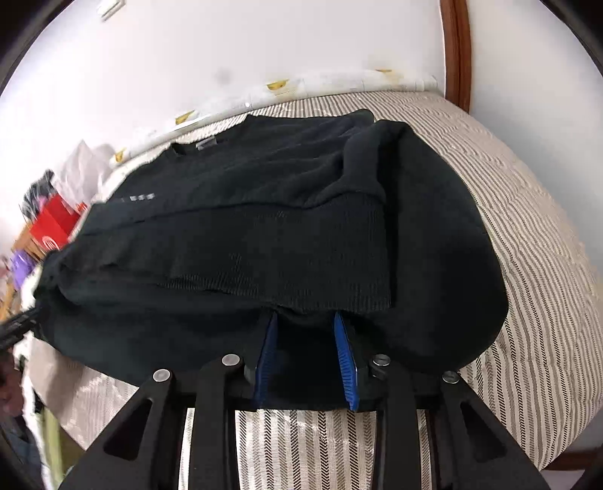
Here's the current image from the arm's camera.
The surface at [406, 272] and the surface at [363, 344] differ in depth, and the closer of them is the surface at [363, 344].
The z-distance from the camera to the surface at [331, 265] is 126 mm.
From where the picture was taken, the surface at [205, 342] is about 126 mm away.
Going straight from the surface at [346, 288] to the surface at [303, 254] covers 32 mm.
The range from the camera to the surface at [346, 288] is 117 mm.
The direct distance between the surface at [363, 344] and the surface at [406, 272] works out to 49 mm.
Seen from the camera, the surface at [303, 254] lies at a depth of 134 mm.
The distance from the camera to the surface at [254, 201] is 165 mm.
